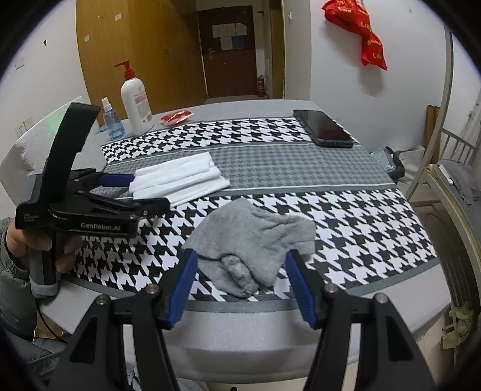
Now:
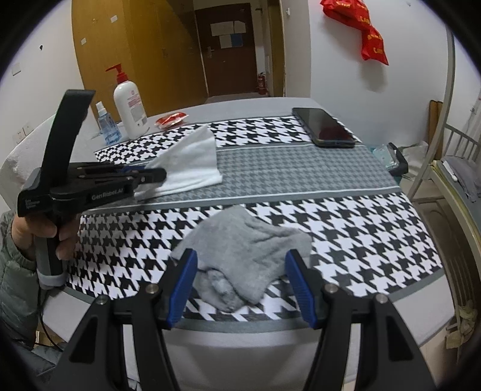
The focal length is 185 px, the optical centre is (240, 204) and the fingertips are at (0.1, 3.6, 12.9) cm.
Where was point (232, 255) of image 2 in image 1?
[246, 241]
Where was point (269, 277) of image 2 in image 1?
[279, 262]
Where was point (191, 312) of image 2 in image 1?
[202, 294]
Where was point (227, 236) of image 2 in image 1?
[239, 224]
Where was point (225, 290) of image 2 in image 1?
[242, 274]
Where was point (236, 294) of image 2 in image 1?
[252, 277]
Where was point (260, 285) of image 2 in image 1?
[272, 269]
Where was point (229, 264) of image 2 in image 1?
[244, 249]
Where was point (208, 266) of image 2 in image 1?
[224, 252]
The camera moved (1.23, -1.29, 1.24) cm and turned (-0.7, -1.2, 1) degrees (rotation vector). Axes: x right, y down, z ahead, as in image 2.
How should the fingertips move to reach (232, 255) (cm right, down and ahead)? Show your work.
Match in image 1: (246, 241)
Lens distortion: too large to triangulate
Depth by eye ≈ 13.5 cm
Right of the camera = (x − centre x) × depth / focal length = (232 − 240) × 13.5 / 185 = -0.6 cm
Down from the camera = (y − centre y) × depth / focal length = (255 − 204) × 13.5 / 185 = 3.7 cm
Offset = (right, down, depth) − fingertips = (-0.6, 3.7, 13.5) − (0.1, 3.6, 12.9) = (-0.7, 0.1, 0.6) cm
Is that point where the fingertips would close? maybe
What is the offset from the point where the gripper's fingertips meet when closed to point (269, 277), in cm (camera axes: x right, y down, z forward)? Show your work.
Match in image 1: (279, 262)
Lens distortion: too large to triangulate
Depth by eye ≈ 13.0 cm
Right of the camera ≈ 2.1 cm
Down from the camera ≈ 5.5 cm
Offset = (right, down, depth) − fingertips = (2.1, 5.5, 13.0) − (0.1, 3.6, 12.9) = (2.0, 1.9, 0.1) cm
Is that point where the fingertips would close? maybe
